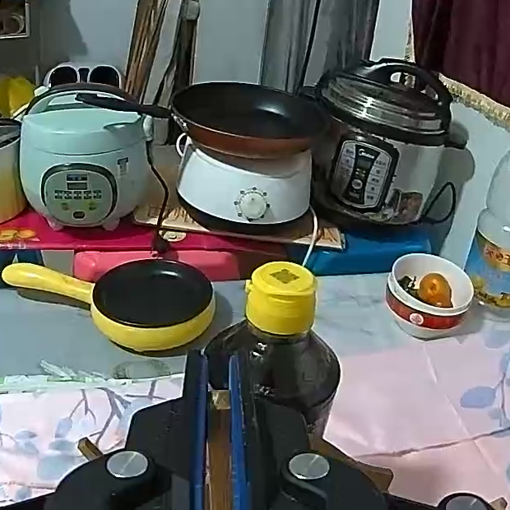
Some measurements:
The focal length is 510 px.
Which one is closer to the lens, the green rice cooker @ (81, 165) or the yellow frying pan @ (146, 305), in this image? the yellow frying pan
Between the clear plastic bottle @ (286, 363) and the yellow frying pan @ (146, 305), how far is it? About 14.7 inches.
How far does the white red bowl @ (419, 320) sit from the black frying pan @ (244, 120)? Looks like 17.1 inches.
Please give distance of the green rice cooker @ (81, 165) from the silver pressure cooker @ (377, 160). Around 18.2 inches.
